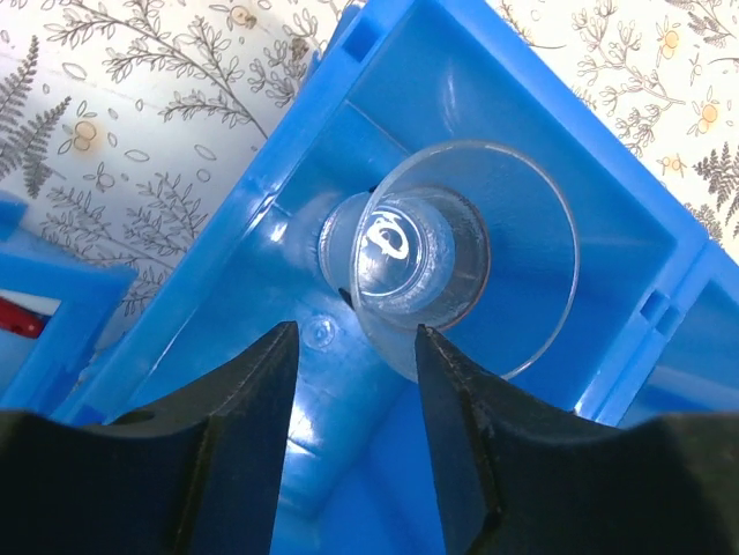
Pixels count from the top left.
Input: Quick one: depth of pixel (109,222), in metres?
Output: Approximately 0.220 m.
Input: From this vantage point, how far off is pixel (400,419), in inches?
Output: 9.9 in, roughly.
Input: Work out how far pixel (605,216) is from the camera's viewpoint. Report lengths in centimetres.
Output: Maybe 18.0 cm.
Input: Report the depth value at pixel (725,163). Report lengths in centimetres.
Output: 31.4 cm from the camera.
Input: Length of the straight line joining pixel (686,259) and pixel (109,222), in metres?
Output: Close to 0.253 m.
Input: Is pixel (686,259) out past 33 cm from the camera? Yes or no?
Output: no
